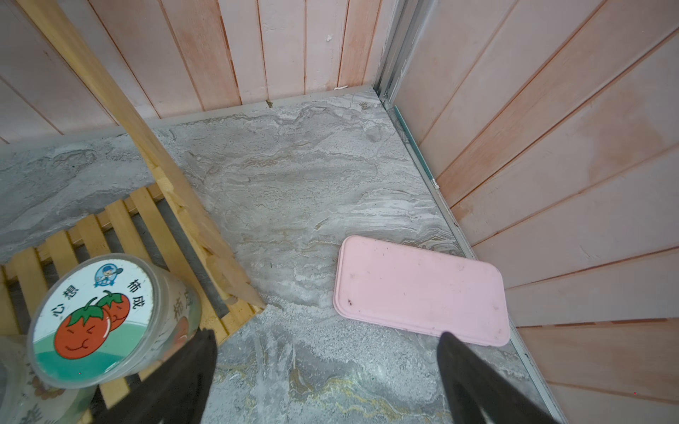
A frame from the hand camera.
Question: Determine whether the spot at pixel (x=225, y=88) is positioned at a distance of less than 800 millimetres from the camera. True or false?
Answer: true

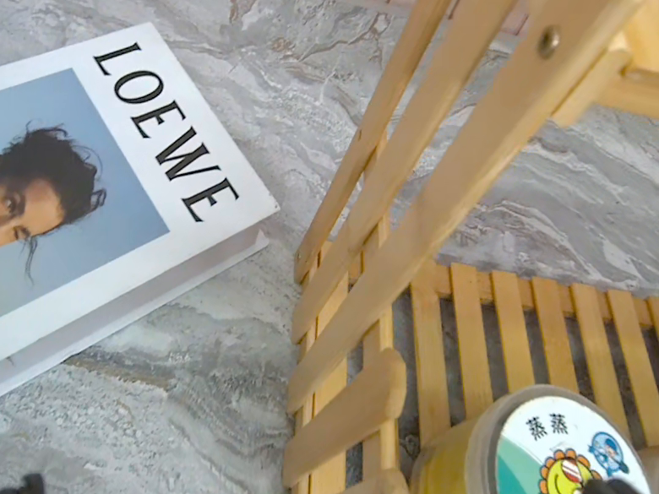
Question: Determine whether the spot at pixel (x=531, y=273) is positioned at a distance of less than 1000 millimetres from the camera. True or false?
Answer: true

